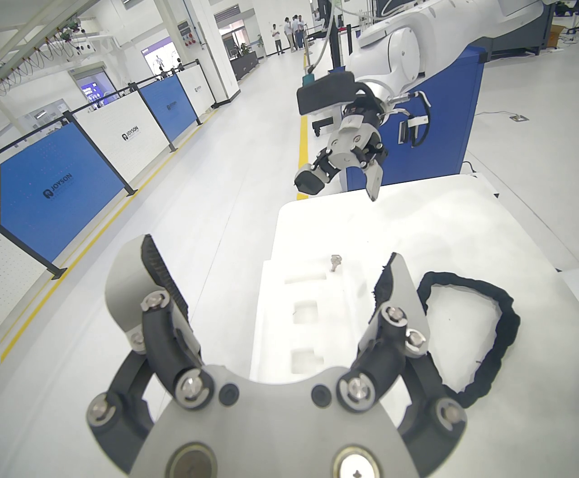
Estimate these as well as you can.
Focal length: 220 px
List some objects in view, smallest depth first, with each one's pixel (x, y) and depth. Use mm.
- black fabric loop: [507, 326]; 321 mm
- white foam tray: [311, 318]; 419 mm
- small metal key: [336, 260]; 485 mm
- blue cabinet: [452, 93]; 911 mm
- white barrier panel: [124, 129]; 3000 mm
- blue barrier panel: [166, 98]; 3842 mm
- wall display screen: [92, 91]; 4586 mm
- white barrier panel: [195, 85]; 4647 mm
- wall display screen: [163, 54]; 5014 mm

